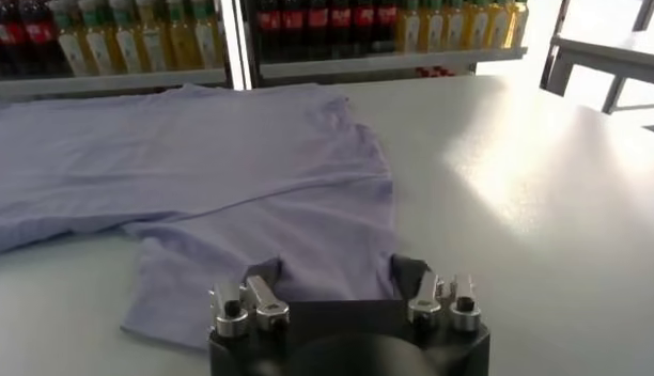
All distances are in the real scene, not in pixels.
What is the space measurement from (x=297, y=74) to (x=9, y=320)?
0.988 metres

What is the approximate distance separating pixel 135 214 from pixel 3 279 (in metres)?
0.087

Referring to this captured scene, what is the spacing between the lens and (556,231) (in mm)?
262

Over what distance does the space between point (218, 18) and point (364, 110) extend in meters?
0.611

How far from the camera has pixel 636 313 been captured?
0.650 ft

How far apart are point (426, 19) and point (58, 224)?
110.9 cm

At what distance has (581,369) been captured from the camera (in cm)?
17.2

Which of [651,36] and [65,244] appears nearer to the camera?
[65,244]

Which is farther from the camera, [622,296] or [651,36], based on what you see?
[651,36]

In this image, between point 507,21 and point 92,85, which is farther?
point 507,21

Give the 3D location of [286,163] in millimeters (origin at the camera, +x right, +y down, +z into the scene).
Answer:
(-40, -24, 357)

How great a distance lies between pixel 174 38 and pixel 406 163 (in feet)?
3.051

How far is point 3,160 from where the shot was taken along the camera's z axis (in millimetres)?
381

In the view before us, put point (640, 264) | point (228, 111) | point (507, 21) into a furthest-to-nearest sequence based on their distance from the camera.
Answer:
point (507, 21) > point (228, 111) > point (640, 264)

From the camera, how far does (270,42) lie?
1053 mm

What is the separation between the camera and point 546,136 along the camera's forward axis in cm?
40.7

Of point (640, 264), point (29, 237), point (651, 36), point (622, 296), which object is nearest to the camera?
point (622, 296)

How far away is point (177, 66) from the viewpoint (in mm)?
1055

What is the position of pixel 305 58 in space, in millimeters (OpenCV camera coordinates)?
(-67, -398, 1095)

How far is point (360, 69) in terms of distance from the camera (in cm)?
111.3

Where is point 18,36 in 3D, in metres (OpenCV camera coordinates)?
(-0.824, -0.403, 0.954)

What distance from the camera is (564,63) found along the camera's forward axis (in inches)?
39.56

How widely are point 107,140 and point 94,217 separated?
18.5 cm
